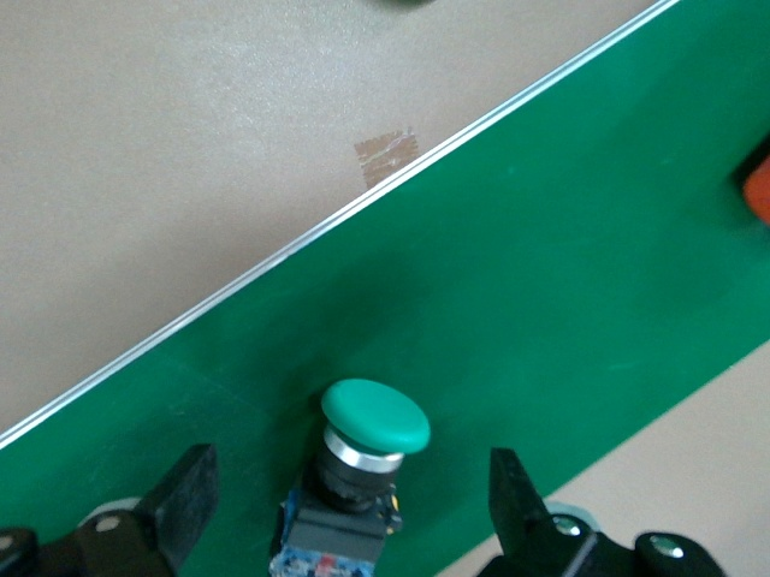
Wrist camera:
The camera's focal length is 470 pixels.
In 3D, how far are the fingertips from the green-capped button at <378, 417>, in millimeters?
That's about 23 millimeters.
